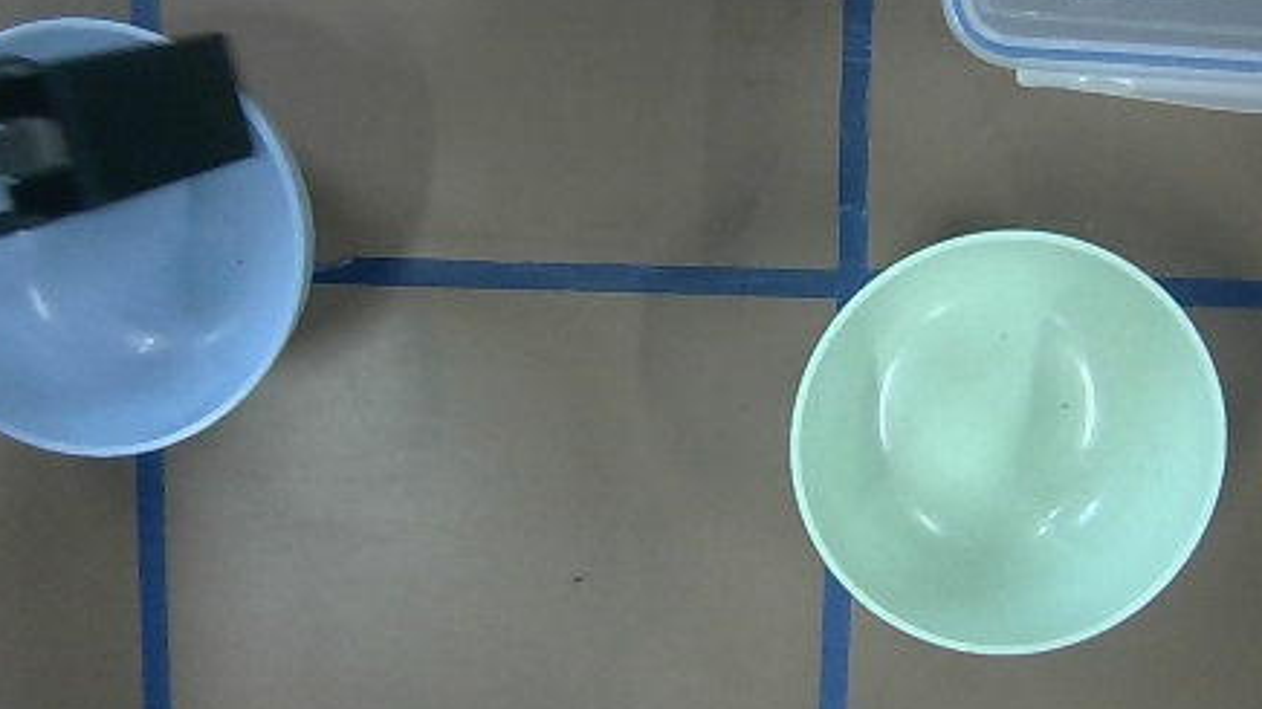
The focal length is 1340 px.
the green bowl at [1008, 409] est. width: 133 millimeters
